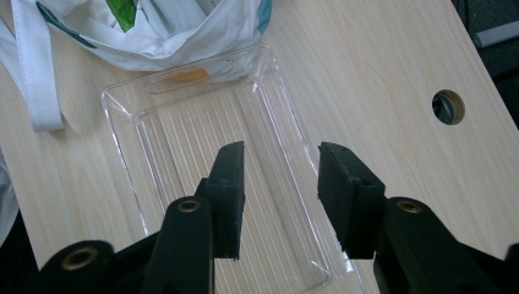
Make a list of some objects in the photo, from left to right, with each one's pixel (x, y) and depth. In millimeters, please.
- white fabric bag: [164, 33], 300 mm
- clear plastic tray: [169, 128], 303 mm

